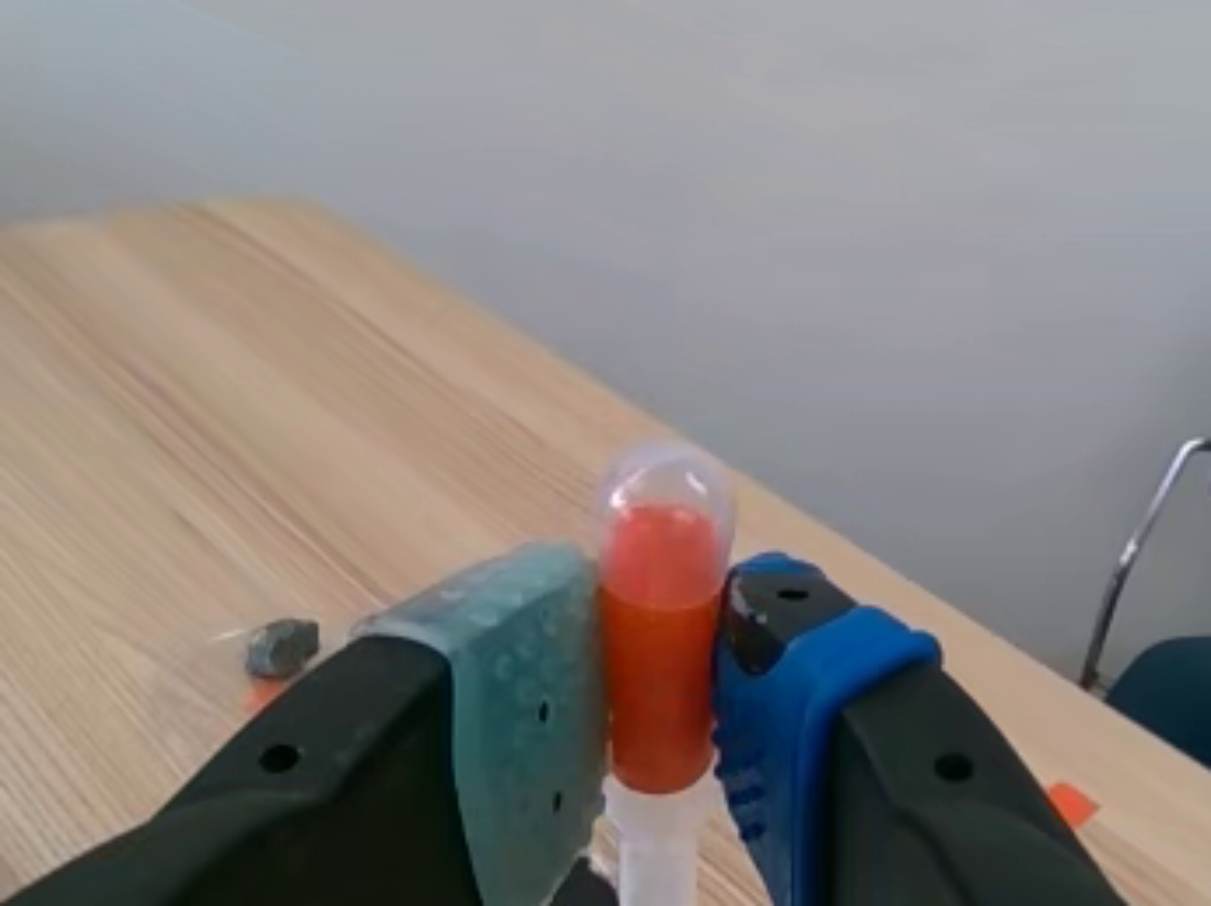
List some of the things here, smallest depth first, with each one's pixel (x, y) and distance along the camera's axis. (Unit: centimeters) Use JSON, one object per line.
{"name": "clear petri dish", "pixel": [204, 690], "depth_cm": 50.6}
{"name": "gray rock", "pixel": [281, 648], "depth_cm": 50.9}

